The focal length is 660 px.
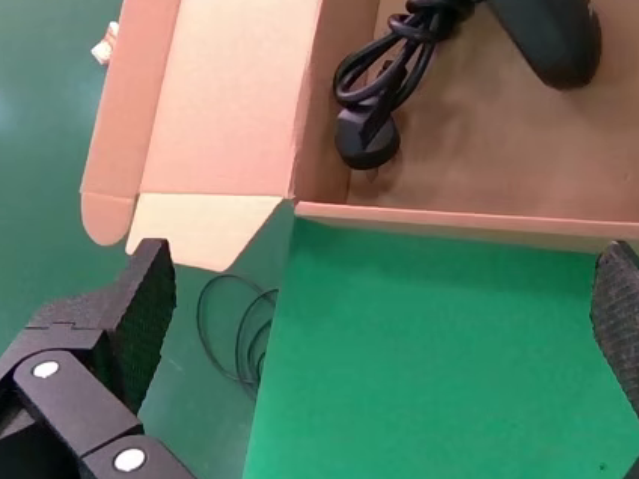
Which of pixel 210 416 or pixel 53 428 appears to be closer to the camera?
pixel 53 428

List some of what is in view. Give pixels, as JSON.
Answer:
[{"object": "black bundled power cord", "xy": [391, 85]}]

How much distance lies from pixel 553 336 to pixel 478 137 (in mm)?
114

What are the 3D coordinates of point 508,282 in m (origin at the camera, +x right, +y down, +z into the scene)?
(0.099, 0.023, 0.342)

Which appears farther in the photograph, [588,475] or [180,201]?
[180,201]

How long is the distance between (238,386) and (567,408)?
0.199 m

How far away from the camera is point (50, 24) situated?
0.549 metres

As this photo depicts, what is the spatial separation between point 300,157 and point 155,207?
0.465ft

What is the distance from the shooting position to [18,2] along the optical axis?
57.5cm

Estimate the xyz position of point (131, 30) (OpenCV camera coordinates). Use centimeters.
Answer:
(-13.6, -15.2, 47.9)

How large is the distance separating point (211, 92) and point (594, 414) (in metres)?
0.304

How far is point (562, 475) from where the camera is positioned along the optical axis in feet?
1.036

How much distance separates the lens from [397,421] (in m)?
0.360

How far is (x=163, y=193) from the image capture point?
45.5 centimetres

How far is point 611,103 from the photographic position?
0.327 meters

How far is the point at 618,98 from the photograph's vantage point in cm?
32.5

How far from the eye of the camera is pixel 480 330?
1.132 ft

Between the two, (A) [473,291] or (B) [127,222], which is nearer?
(A) [473,291]
